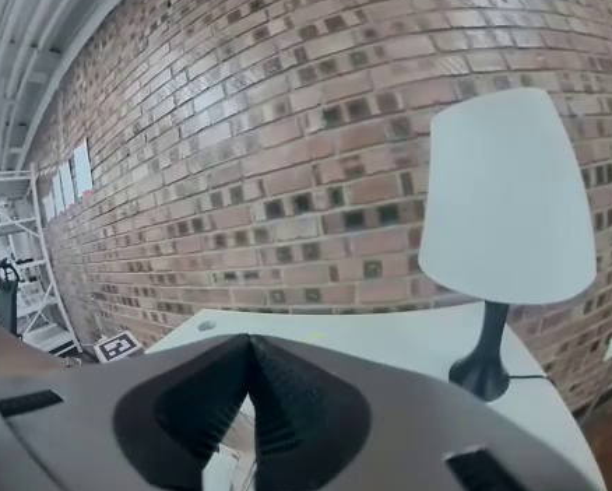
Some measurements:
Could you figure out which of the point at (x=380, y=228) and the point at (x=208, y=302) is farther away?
point at (x=208, y=302)
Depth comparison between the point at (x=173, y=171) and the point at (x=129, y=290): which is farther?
point at (x=129, y=290)
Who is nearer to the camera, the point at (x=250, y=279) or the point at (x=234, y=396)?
point at (x=234, y=396)
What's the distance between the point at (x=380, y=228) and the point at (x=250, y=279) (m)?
0.356
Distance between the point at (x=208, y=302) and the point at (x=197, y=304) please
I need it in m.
0.053
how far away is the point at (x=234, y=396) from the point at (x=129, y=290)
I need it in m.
1.004
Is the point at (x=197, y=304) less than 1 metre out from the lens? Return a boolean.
True
